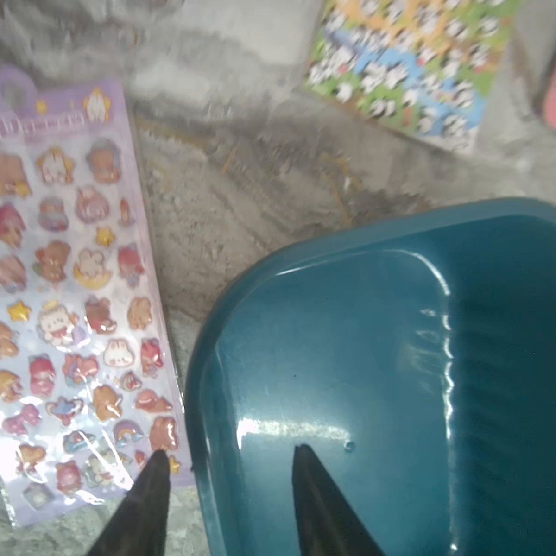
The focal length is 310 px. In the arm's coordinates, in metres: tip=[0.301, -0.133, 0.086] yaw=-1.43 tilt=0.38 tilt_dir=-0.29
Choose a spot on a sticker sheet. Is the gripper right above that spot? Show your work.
Sticker sheet: pixel (21, 178)
Where the gripper would land: (211, 375)
Gap right in the picture ≈ -0.083 m
Gap up in the picture ≈ 0.090 m
Picture right, in the arm's axes = (cos(yaw), sin(yaw)) = (cos(-1.43), sin(-1.43)) = (0.140, -0.990)
Picture up, in the arm's axes = (-sin(yaw), cos(yaw)) = (0.990, 0.140)
Move = gap right × picture right + gap up × picture up = -0.083 × (0.140, -0.990) + 0.090 × (0.990, 0.140) = (0.077, 0.095) m
Goal = tip + move = (0.301, -0.133) + (0.077, 0.095) = (0.378, -0.038) m
Distance to move = √(0.077² + 0.095²) = 0.122 m
Lined up (within 0.02 m)? 0.122 ≥ 0.02, so no
